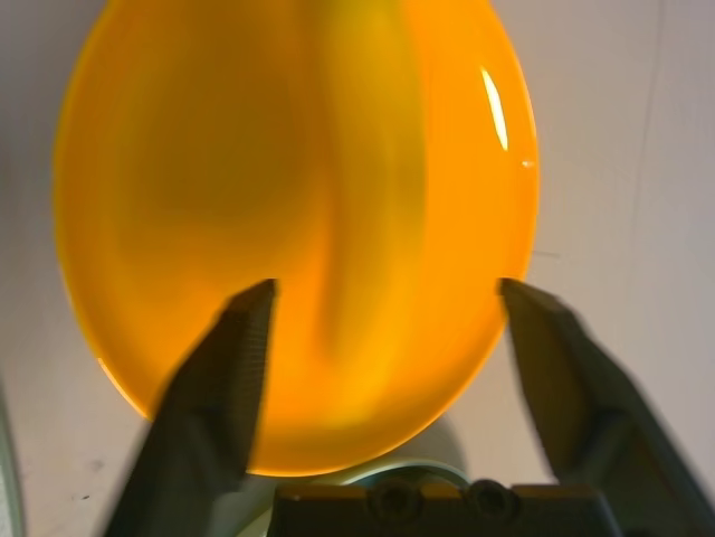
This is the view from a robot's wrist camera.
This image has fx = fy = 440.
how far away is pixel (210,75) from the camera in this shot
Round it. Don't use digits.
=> fourteen centimetres
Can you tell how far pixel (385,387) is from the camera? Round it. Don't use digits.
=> nineteen centimetres
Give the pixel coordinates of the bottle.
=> no bottle in view
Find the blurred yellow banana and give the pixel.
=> (351,224)
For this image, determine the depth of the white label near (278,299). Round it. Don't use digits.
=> not visible
